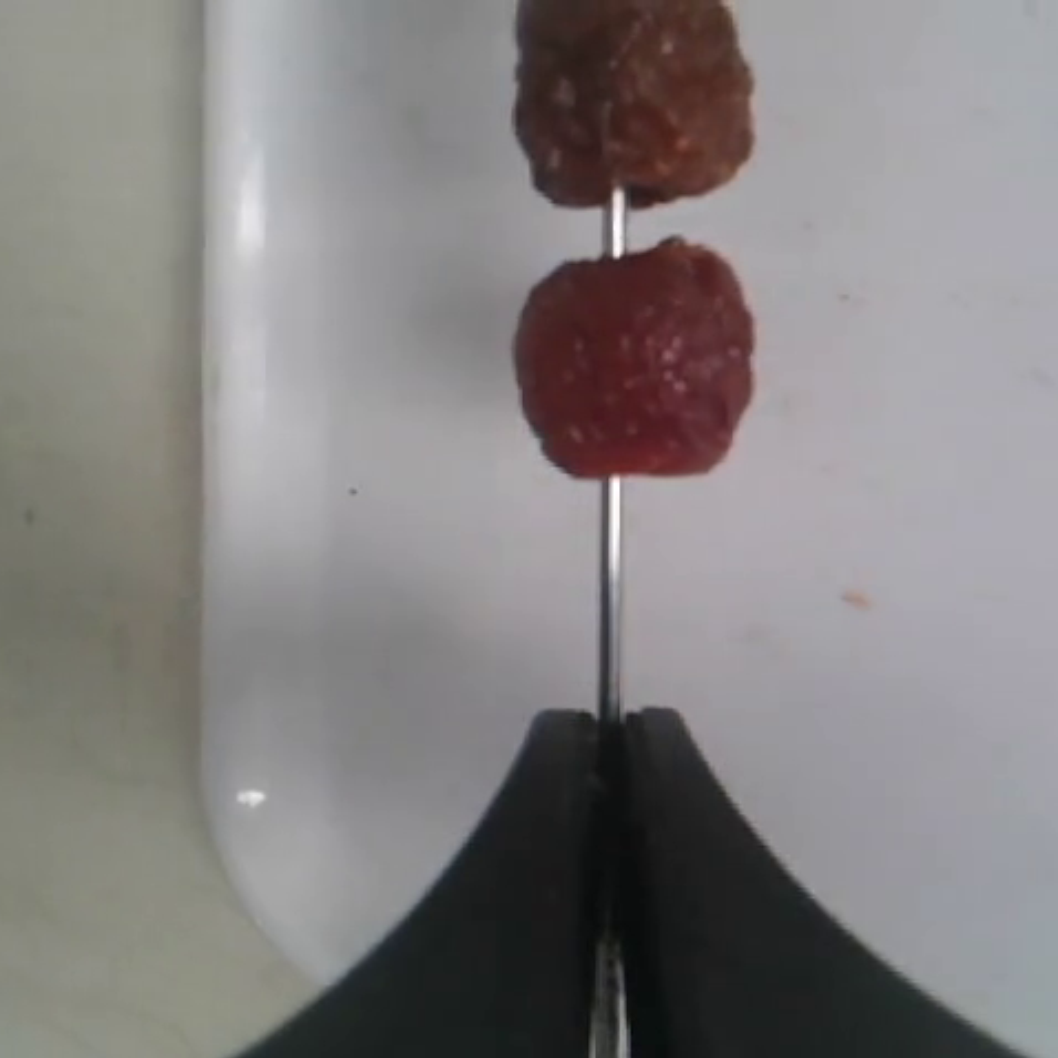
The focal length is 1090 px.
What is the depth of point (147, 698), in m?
0.201
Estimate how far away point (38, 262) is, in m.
0.202
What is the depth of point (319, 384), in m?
0.171
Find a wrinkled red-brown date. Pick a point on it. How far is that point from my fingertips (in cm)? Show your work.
Where the fingertips would meet: at (612, 793), depth ≈ 12.0 cm
Wrinkled red-brown date: at (634, 87), depth ≈ 9.5 cm
Ahead = object depth - fingertip depth = 9.5 - 12.0 = -2.5 cm
Right of the fingertips ≈ 0.2 cm
Down from the fingertips ≈ -6.8 cm
Total distance = √(ahead² + right² + down²) = √((-2.5)² + 0.2² + (-6.8)²) = 7.2 cm
